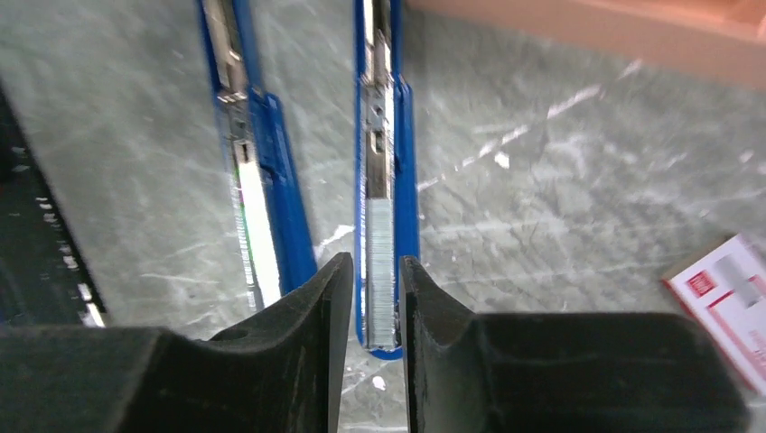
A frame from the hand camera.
- Going 4 cm along the direction the fingers point: short of the white-and-red box seen at (716, 281) still?
- no
- sideways move needed to align with the blue stapler seen at (272, 227)?
- 5.6 cm left
- I need to center on the white-and-red box seen at (716, 281). Shift left or right?
- right
